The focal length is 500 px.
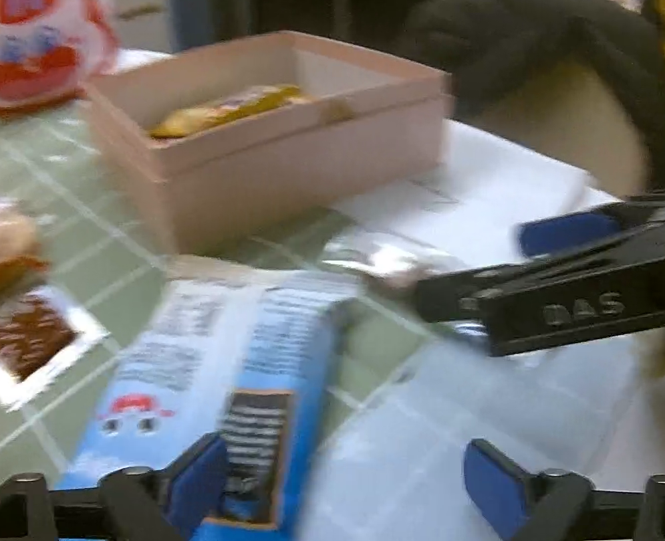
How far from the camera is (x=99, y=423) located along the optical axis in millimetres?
168

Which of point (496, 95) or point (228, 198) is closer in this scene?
point (228, 198)

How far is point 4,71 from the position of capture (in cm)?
46.7

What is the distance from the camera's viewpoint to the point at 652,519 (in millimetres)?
68

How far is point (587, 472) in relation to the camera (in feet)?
0.509

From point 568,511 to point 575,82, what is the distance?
2.044 feet

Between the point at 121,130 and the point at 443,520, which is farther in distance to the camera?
the point at 121,130

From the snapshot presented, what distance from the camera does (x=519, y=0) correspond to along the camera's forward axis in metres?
0.592

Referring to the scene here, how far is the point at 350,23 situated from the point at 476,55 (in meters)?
1.863

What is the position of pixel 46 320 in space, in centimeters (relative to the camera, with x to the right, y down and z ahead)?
(-14.7, 2.2, 22.6)

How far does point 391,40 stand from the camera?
2.135 metres

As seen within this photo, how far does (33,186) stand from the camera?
0.352 m

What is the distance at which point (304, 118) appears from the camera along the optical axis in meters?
0.259

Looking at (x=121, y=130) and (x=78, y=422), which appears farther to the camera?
(x=121, y=130)

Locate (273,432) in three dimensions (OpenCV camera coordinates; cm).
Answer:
(-2.1, 5.5, 16.4)

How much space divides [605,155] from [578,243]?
405mm

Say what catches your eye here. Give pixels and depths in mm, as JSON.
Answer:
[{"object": "blue snack packet", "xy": [224, 378], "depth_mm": 181}]

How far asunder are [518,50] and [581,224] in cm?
46.8
